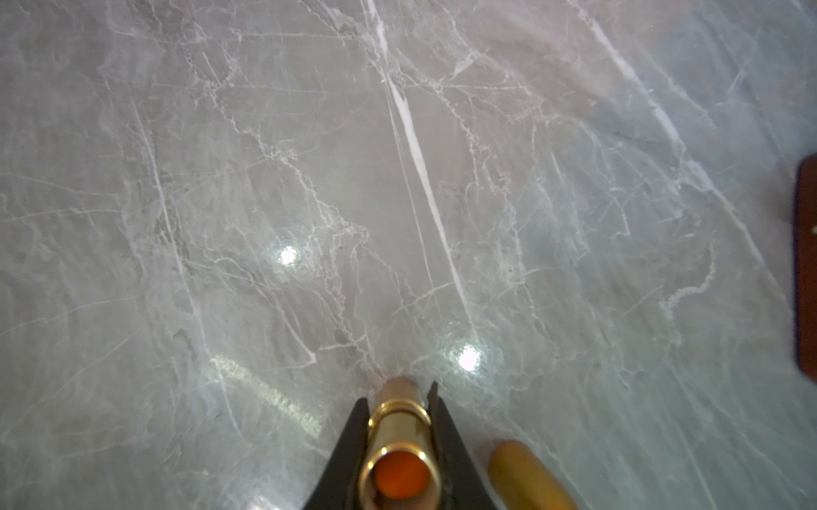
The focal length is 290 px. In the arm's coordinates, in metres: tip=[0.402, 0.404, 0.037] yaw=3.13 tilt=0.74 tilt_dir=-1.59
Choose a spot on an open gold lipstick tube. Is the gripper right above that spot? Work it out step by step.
Open gold lipstick tube: pixel (400, 446)
Spot straight below the gripper: (401, 412)
Error right in the picture ≈ -0.001 m
Error up in the picture ≈ 0.003 m
Picture right, in the arm's axes = (cos(yaw), sin(yaw)) = (cos(3.13), sin(3.13)) = (-1.000, 0.012)
Picture up, in the arm's axes = (-sin(yaw), cos(yaw)) = (-0.012, -1.000)
Move = error right · picture right + error up · picture up = -0.001 · (-1.000, 0.012) + 0.003 · (-0.012, -1.000) = (0.001, -0.003) m
Target = tip + move = (0.402, 0.404) + (0.001, -0.003) = (0.403, 0.401) m
Distance to move = √(0.001² + (-0.003)²) = 0.003 m
Lined up (within 0.02 m)? 0.003 < 0.02, so yes
